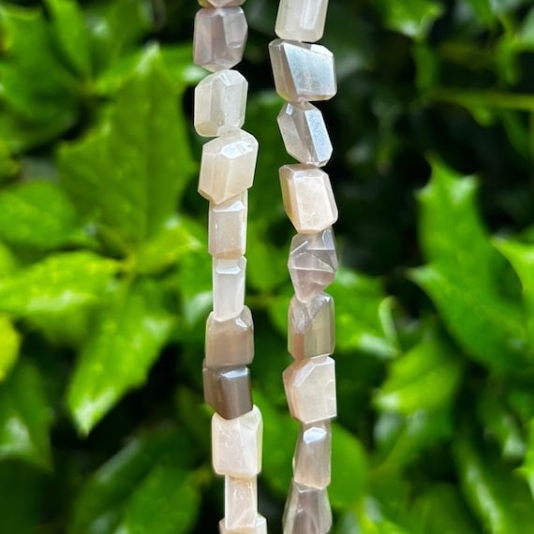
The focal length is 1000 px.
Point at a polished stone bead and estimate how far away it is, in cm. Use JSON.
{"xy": [228, 166], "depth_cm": 17.6}
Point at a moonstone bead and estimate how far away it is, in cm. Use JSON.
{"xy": [312, 263], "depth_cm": 18.3}
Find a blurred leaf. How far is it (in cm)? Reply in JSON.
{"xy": [132, 156], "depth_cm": 23.4}
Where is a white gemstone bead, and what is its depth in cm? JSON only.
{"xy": [237, 444], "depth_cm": 18.8}
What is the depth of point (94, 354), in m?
0.225
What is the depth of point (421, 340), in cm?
25.4
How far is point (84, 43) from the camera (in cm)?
25.5
